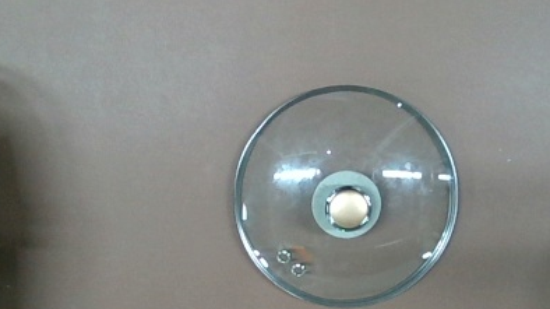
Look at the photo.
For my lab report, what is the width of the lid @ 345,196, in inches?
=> 9.4 inches
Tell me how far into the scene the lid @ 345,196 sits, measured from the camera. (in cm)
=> 52.1 centimetres
